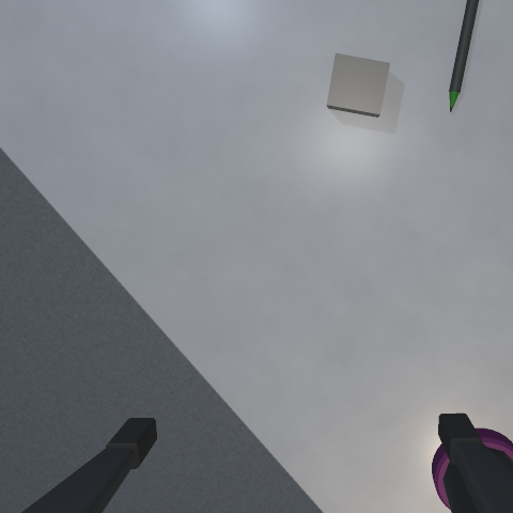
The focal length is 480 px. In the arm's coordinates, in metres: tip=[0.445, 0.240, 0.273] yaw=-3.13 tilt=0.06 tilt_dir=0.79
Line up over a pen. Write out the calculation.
Pen: pixel (463, 50)
Where the gripper would land: (331, 245)
Offset right in the picture ≈ 0.112 m
Offset up in the picture ≈ 0.165 m
Picture right, in the arm's axes = (cos(yaw), sin(yaw)) = (cos(-3.13), sin(-3.13)) = (-1.000, -0.012)
Picture up, in the arm's axes = (-sin(yaw), cos(yaw)) = (0.012, -1.000)
Move = offset right × picture right + offset up × picture up = 0.112 × (-1.000, -0.012) + 0.165 × (0.012, -1.000) = (-0.110, -0.166) m
New position = tip + move = (0.445, 0.240) + (-0.110, -0.166) = (0.335, 0.074) m
Length of the move = √((-0.110)² + (-0.166)²) = 0.199 m
Already lined up (within 0.02 m)? 0.199 ≥ 0.02, so no
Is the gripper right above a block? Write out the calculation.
Block: pixel (357, 84)
Where the gripper would land: (331, 245)
Offset right in the picture ≈ 0.024 m
Offset up in the picture ≈ 0.138 m
Picture right, in the arm's axes = (cos(yaw), sin(yaw)) = (cos(-3.13), sin(-3.13)) = (-1.000, -0.012)
Picture up, in the arm's axes = (-sin(yaw), cos(yaw)) = (0.012, -1.000)
Move = offset right × picture right + offset up × picture up = 0.024 × (-1.000, -0.012) + 0.138 × (0.012, -1.000) = (-0.022, -0.138) m
New position = tip + move = (0.445, 0.240) + (-0.022, -0.138) = (0.423, 0.102) m
Length of the move = √((-0.022)² + (-0.138)²) = 0.140 m
Lined up (within 0.02 m)? 0.140 ≥ 0.02, so no
